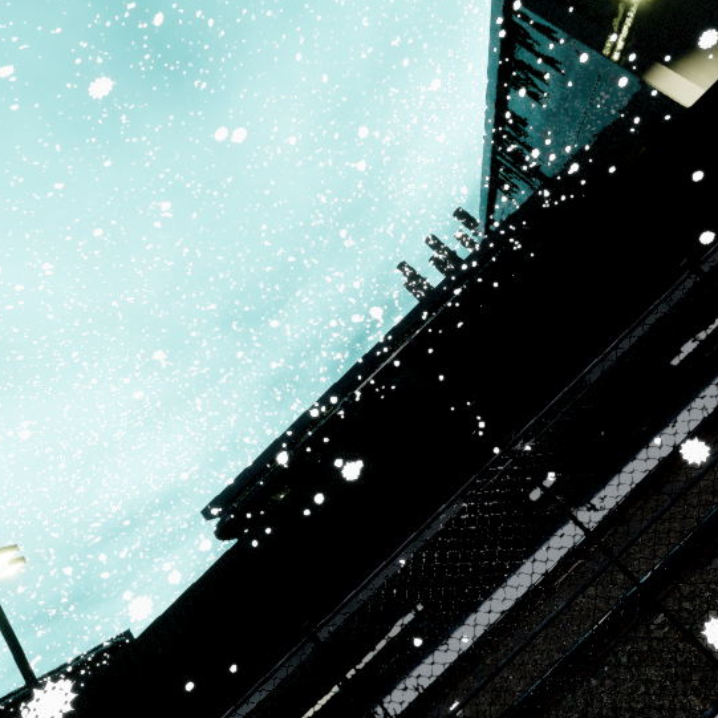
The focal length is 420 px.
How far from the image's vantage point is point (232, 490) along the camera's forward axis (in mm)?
27453

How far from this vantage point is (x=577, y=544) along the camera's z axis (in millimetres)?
5866

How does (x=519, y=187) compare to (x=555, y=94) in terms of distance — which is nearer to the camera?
(x=555, y=94)

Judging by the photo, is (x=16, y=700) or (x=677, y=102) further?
(x=16, y=700)

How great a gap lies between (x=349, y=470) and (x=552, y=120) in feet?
86.7

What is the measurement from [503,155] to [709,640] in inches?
1240

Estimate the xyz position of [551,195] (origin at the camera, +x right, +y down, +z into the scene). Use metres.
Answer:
(12.55, -10.60, 26.89)

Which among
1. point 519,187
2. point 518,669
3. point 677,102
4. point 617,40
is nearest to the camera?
point 518,669

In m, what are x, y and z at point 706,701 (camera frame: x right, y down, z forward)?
(2.41, 2.37, 2.80)

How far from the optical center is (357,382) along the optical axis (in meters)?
27.5

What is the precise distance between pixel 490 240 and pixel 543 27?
1094 cm

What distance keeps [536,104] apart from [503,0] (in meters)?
6.04

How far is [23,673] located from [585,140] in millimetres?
31892

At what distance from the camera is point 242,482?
27.4 meters

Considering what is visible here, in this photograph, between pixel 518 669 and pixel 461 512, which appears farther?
pixel 461 512

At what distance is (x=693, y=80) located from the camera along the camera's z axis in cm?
1662

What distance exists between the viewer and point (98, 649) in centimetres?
5053

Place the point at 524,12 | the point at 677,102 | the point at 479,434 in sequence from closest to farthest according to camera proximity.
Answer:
1. the point at 479,434
2. the point at 677,102
3. the point at 524,12

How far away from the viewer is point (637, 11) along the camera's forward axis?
17812 mm

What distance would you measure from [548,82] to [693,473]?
23139mm

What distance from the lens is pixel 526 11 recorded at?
1876cm

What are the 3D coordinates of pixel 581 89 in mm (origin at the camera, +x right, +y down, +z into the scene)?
(10878, -13111, 20016)

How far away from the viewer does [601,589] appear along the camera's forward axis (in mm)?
4849
